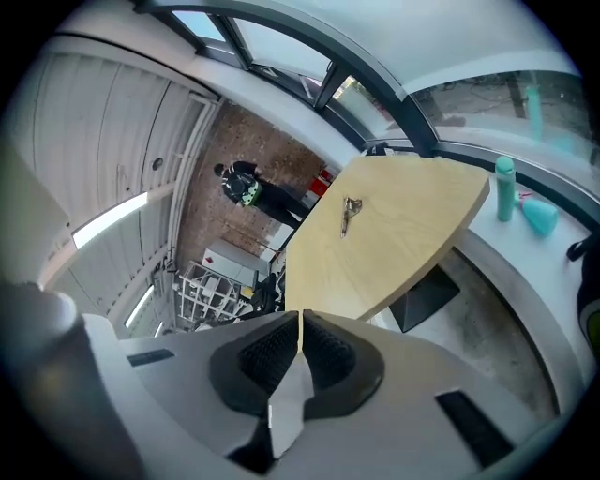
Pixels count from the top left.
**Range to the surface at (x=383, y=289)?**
The depth is 9.0 inches.

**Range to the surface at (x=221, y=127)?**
The depth is 80.5 inches.

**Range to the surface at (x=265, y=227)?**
The depth is 128.1 inches.

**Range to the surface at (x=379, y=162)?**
The depth is 16.5 inches.

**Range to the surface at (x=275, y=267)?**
The depth is 138.8 inches.

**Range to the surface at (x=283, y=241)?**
The depth is 136.7 inches.

